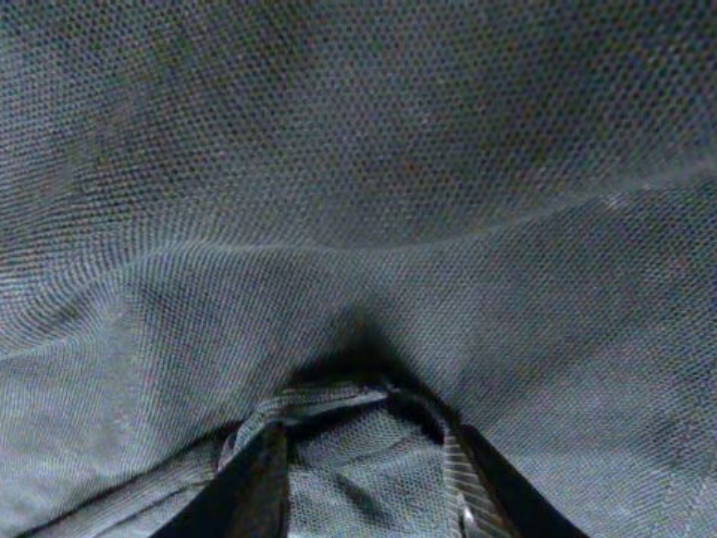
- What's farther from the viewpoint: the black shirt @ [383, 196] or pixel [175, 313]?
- Pixel [175, 313] is farther.
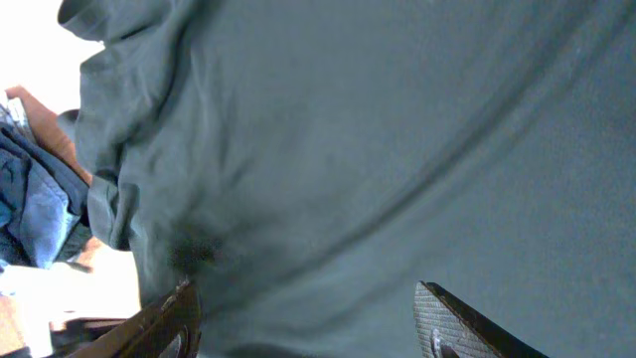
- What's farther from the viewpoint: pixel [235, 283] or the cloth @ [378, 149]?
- Pixel [235, 283] is farther.
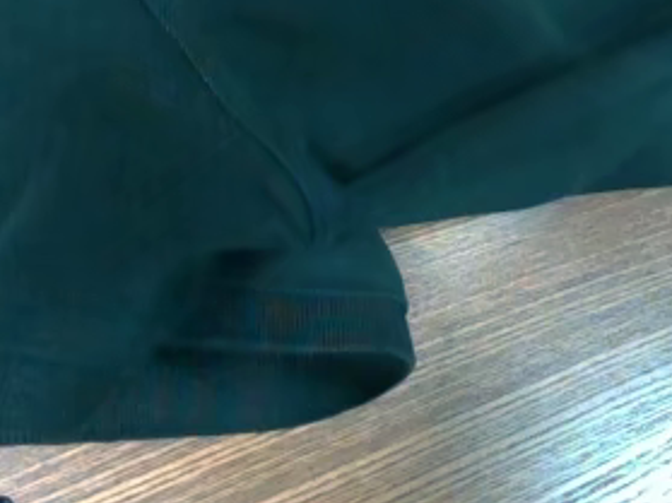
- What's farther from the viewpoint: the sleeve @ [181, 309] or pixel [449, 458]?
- Pixel [449, 458] is farther.
